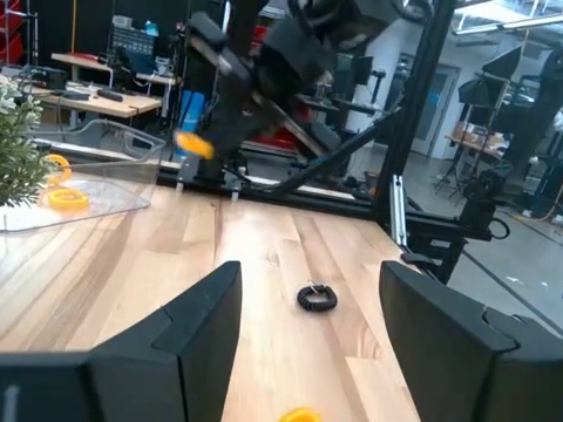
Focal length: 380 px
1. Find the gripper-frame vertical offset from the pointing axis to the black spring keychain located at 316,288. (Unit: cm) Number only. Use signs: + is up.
-19.8
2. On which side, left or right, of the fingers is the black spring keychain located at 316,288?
right
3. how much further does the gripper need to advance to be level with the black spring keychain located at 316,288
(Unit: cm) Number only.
32.3
